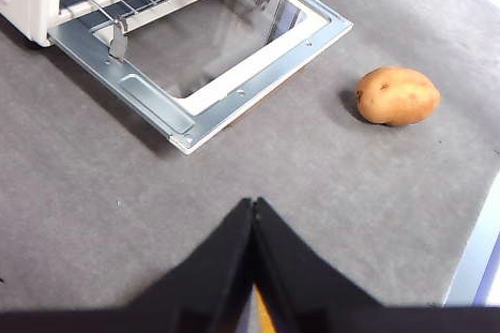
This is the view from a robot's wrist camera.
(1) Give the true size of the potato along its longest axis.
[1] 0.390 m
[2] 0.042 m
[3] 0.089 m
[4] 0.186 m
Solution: 3
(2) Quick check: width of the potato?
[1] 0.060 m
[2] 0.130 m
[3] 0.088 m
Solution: 1
